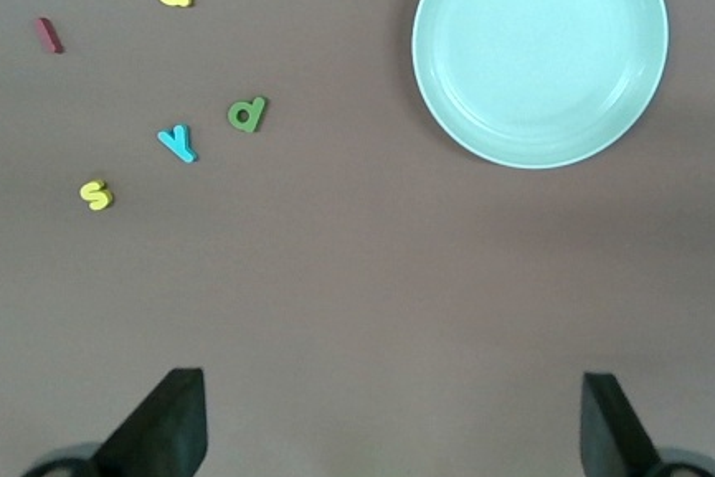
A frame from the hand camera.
The distance separating the blue plate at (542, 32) from the fingertips is 39.3 centimeters.
